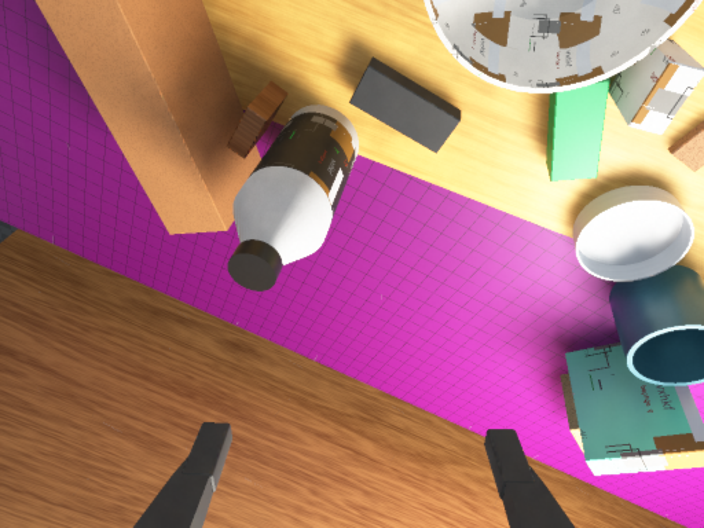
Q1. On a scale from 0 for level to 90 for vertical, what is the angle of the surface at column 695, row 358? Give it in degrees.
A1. 90

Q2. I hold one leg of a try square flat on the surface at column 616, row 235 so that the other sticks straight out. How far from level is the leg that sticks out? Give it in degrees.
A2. 90

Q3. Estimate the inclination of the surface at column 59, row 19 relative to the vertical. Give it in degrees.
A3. 90

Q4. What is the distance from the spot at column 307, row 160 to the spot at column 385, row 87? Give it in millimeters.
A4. 83

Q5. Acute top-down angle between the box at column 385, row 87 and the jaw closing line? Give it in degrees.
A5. 27

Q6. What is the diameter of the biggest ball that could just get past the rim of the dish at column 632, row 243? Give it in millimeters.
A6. 81

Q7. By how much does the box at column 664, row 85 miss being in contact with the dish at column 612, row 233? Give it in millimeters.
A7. 72

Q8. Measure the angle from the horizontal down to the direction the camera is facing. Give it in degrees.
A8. 47

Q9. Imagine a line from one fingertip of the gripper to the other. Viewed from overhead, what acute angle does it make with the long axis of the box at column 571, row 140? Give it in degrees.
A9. 77

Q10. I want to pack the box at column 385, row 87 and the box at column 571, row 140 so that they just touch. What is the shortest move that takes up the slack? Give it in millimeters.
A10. 63

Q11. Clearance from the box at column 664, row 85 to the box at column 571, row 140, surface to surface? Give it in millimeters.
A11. 6

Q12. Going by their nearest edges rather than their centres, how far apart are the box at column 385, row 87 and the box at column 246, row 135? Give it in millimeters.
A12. 54

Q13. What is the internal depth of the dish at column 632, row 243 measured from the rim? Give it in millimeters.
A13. 19

